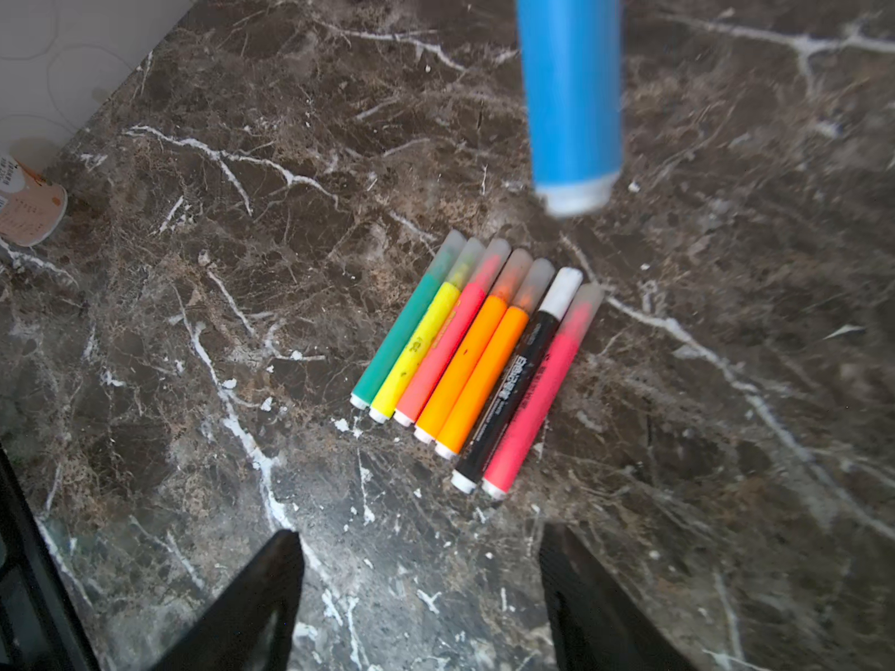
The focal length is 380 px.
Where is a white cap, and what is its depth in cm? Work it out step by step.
Location: (569, 275)
Edge pixels: (550, 313), (574, 268)
Apparent size = sqrt((574 - 550)^2 + (313 - 268)^2) = 51 px
Physical size: about 3.1 cm
Distance = focal length * physical size / apparent size = 380 * 3.1 / 51 = 23.1 cm
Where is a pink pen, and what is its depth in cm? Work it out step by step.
Location: (536, 403)
Edge pixels: (490, 495), (596, 283)
Apparent size = sqrt((596 - 490)^2 + (495 - 283)^2) = 237 px
Physical size: about 13.6 cm
Distance = focal length * physical size / apparent size = 380 * 13.6 / 237 = 21.8 cm
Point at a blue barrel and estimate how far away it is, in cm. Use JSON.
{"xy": [592, 152], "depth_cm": 6.8}
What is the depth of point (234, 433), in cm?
27.9
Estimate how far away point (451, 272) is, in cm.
26.4
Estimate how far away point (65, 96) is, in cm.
46.3
